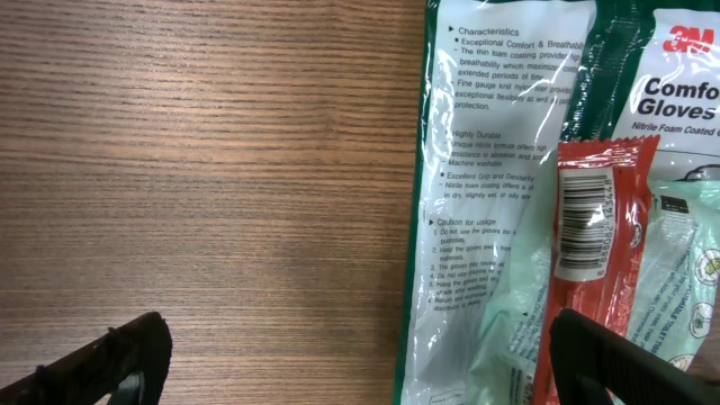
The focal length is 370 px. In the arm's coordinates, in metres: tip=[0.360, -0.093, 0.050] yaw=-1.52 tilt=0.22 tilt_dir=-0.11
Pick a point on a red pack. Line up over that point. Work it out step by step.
Red pack: pixel (603, 168)
Going straight down, the gripper lands at: (354, 249)
Offset right in the image ≈ 0.066 m
Offset up in the image ≈ 0.042 m
Image right, in the arm's axes = (cos(yaw), sin(yaw)) = (cos(-1.52), sin(-1.52)) = (0.051, -0.999)
Image up, in the arm's axes = (-sin(yaw), cos(yaw)) = (0.999, 0.051)
Move = offset right × image right + offset up × image up = 0.066 × (0.051, -0.999) + 0.042 × (0.999, 0.051) = (0.045, -0.064) m
Goal = tip + move = (0.360, -0.093) + (0.045, -0.064) = (0.405, -0.157) m
Distance to move = √(0.045² + (-0.064)²) = 0.078 m
Lined up before moving (within 0.02 m)? 0.078 ≥ 0.02, so no
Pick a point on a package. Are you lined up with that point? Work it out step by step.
Package: pixel (503, 51)
Going straight down, the gripper lands at: (354, 249)
Offset right in the image ≈ 0.050 m
Offset up in the image ≈ 0.077 m
Image right, in the arm's axes = (cos(yaw), sin(yaw)) = (cos(-1.52), sin(-1.52)) = (0.051, -0.999)
Image up, in the arm's axes = (-sin(yaw), cos(yaw)) = (0.999, 0.051)
Move = offset right × image right + offset up × image up = 0.050 × (0.051, -0.999) + 0.077 × (0.999, 0.051) = (0.079, -0.046) m
Goal = tip + move = (0.360, -0.093) + (0.079, -0.046) = (0.439, -0.139) m
Distance to move = √(0.079² + (-0.046)²) = 0.091 m
Lined up (within 0.02 m)? 0.091 ≥ 0.02, so no
